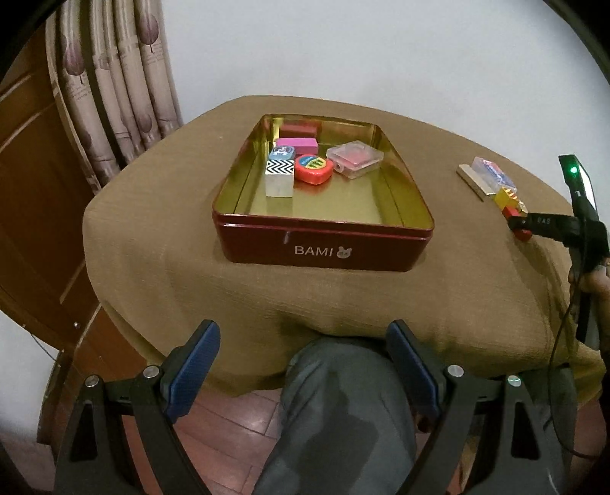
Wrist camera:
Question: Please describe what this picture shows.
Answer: The picture shows an open dark red tin with a gold interior holding several small items on a cloth-covered table, with a wide gripper in the foreground and a second handheld gripper near other small items on the right.

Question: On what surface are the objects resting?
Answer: A table covered with a brown cloth.

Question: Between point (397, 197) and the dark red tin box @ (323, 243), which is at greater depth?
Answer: Point (397, 197)

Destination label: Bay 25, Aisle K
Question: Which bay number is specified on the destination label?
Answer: The label specifies Bay 25.

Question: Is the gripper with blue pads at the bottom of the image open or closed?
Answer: The gripper is open.

